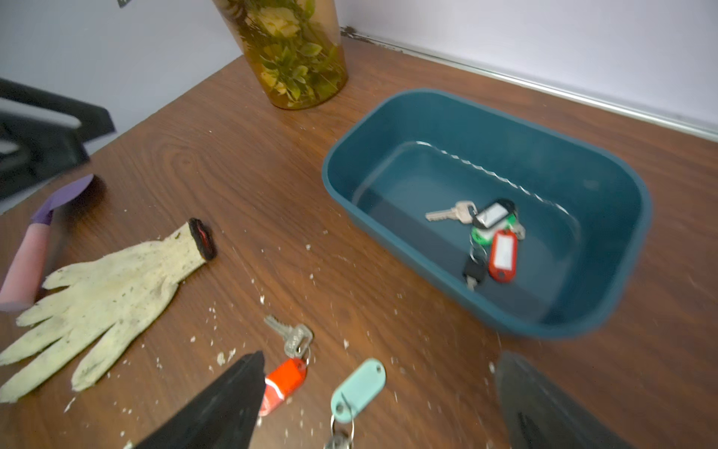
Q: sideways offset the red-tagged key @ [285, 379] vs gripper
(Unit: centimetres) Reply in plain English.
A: Measured left/right from the fingertips, the red-tagged key @ [285, 379] sits 7 cm left.
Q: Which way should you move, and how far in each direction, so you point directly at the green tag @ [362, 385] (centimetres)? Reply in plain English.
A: Lining up the fingers on the green tag @ [362, 385] means moving them 1 cm left and 12 cm down.
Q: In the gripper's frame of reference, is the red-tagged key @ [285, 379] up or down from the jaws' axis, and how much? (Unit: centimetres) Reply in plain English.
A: In the gripper frame, the vertical correction needed to align with the red-tagged key @ [285, 379] is 12 cm down.
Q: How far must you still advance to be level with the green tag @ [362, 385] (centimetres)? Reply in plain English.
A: Counting only the direction the gripper points, the green tag @ [362, 385] is ahead of the jaw tips by 7 cm.
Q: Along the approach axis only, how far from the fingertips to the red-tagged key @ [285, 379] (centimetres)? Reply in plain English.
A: The forward offset of the red-tagged key @ [285, 379] from the gripper's fingertips along the gripper's axis is 7 cm.
